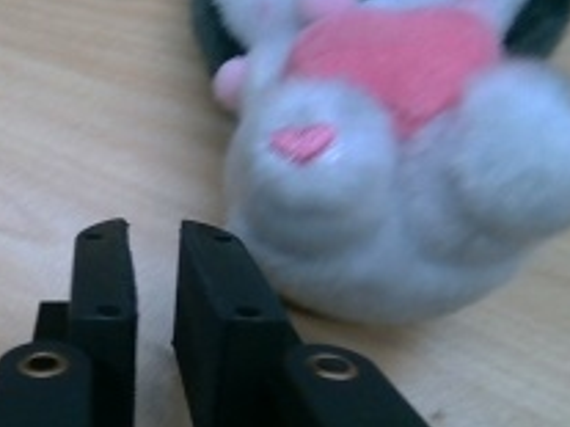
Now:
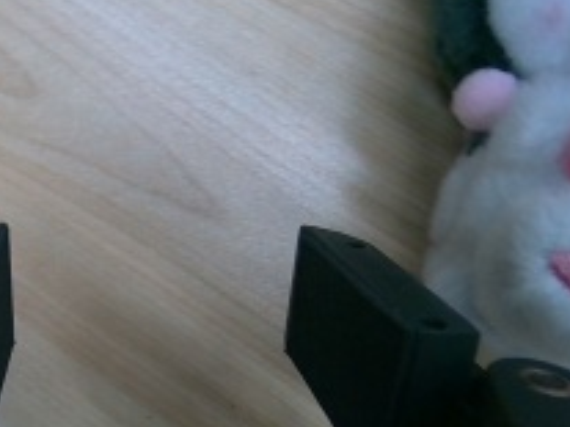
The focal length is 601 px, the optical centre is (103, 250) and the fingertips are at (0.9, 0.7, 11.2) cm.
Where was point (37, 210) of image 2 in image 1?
out of view
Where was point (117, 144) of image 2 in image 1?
out of view
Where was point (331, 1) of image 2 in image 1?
[138, 70]
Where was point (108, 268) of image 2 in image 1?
out of view
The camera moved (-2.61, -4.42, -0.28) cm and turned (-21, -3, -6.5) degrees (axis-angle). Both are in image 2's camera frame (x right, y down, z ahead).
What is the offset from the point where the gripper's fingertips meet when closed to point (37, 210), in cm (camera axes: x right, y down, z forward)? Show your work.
Match in image 1: out of view, so can't triangulate
Depth by eye ≈ 13.0 cm
Right of the camera = (x - centre x) × depth / focal length = (37 - 103) × 13.0 / 601 = -1.4 cm
Down from the camera = (y - centre y) × depth / focal length = (210 - 250) × 13.0 / 601 = -0.9 cm
Offset = (right, down, depth) - fingertips = (-1.4, -0.9, 13.0) - (0.9, 0.7, 11.2) = (-2.3, -1.6, 1.8) cm
If I closed now, would that point be between the fingertips? no
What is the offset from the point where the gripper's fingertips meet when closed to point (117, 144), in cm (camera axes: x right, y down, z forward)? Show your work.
Match in image 1: out of view, so can't triangulate
Depth by eye ≈ 13.2 cm
Right of the camera = (x - centre x) × depth / focal length = (117 - 103) × 13.2 / 601 = 0.3 cm
Down from the camera = (y - centre y) × depth / focal length = (144 - 250) × 13.2 / 601 = -2.3 cm
Offset = (right, down, depth) - fingertips = (0.3, -2.3, 13.2) - (0.9, 0.7, 11.2) = (-0.6, -3.0, 2.0) cm
If I closed now, would that point be between the fingertips? no
